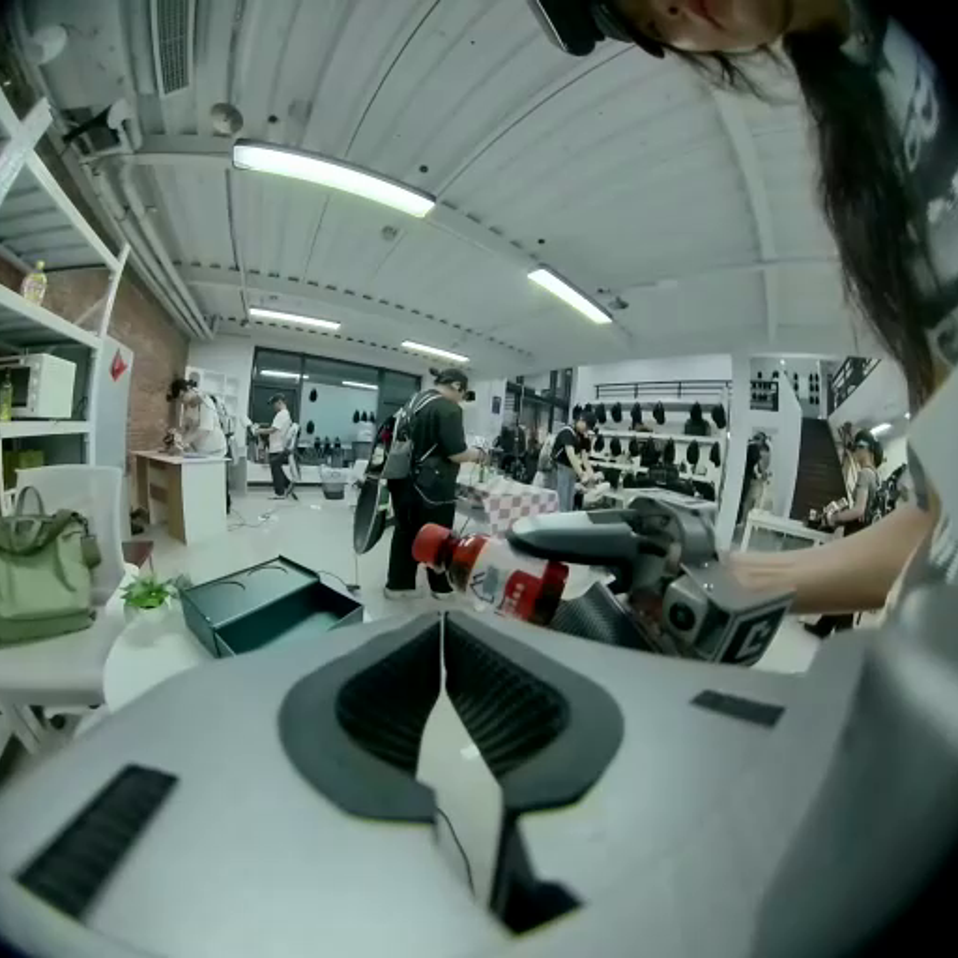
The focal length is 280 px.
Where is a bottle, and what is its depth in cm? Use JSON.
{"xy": [519, 586], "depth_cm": 15.4}
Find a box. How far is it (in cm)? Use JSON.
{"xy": [277, 599], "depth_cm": 44.7}
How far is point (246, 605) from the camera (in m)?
0.407
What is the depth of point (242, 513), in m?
2.858
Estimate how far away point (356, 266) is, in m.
2.548
